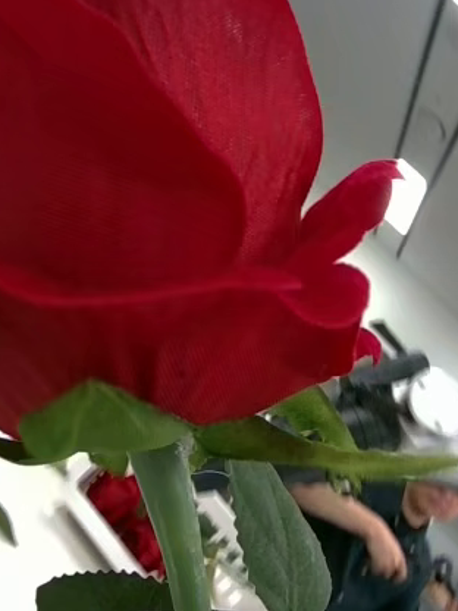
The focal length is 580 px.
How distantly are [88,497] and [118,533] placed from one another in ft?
0.209

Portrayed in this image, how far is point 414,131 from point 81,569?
3792mm

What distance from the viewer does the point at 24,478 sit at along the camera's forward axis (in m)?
0.703

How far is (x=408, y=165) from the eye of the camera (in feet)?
13.824

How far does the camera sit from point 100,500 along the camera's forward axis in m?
0.720

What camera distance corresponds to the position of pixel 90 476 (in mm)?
743

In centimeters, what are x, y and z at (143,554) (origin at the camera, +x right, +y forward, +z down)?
(-10.7, 69.4, 31.0)

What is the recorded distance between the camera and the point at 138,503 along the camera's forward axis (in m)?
0.731

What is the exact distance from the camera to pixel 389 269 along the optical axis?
550.7 centimetres

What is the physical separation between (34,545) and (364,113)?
413.2cm

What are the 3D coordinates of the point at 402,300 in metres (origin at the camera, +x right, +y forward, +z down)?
(1.600, 5.395, -0.042)

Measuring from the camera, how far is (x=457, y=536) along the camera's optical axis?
5.159 m

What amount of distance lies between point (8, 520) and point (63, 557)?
0.284 ft

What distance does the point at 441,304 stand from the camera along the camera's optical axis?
532.7cm

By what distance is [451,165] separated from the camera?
3808mm

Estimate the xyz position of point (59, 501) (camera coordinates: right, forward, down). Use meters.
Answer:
(-0.222, 0.730, 0.257)
